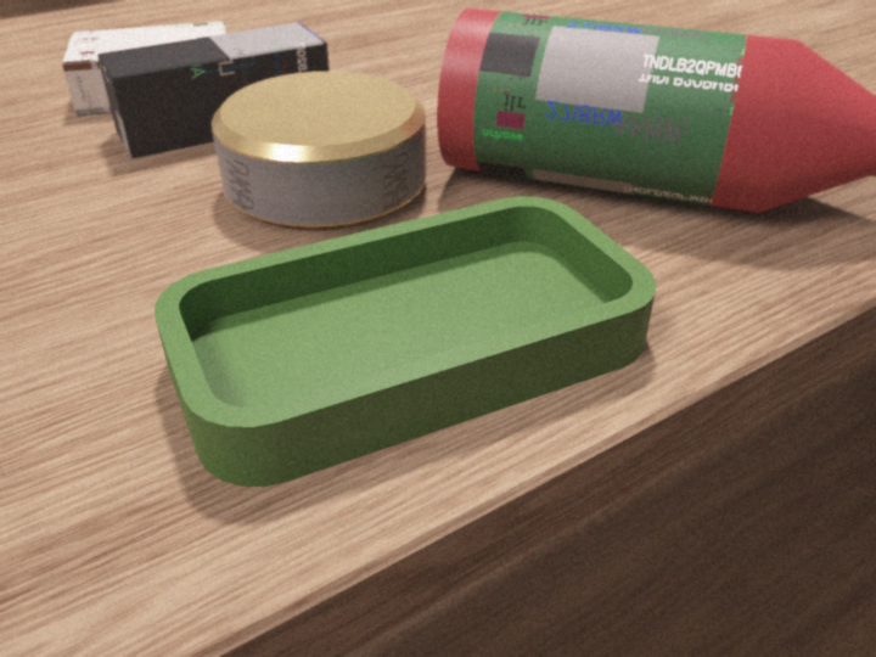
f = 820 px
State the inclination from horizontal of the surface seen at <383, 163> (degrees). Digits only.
90

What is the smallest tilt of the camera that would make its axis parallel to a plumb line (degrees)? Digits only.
53

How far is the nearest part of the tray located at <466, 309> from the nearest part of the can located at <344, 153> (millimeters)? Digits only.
36

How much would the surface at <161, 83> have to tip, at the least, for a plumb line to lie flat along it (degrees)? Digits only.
0

